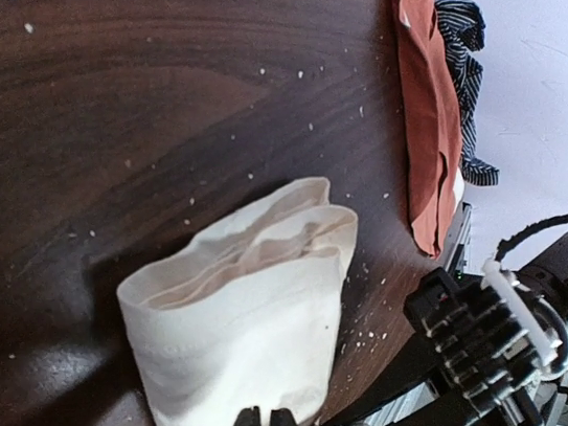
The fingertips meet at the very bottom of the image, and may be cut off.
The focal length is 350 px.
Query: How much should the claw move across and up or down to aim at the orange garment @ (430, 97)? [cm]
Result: right by 13.0, up by 8.8
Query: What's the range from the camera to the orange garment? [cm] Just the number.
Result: 24.9
